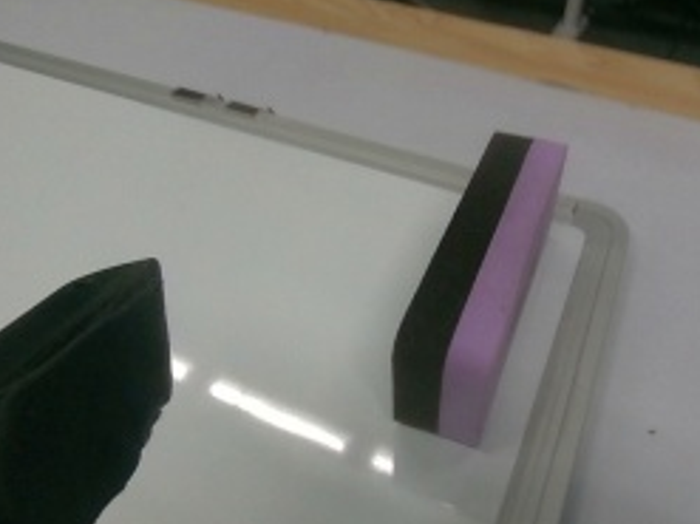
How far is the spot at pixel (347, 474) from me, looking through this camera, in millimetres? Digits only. 196
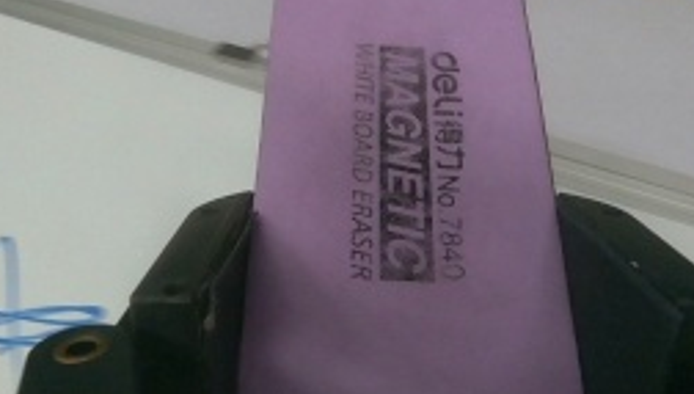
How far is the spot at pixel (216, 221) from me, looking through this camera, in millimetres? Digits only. 83
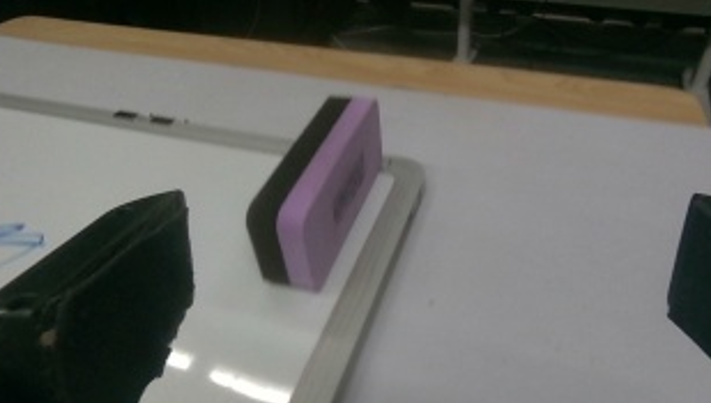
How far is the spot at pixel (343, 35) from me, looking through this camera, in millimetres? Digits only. 2038
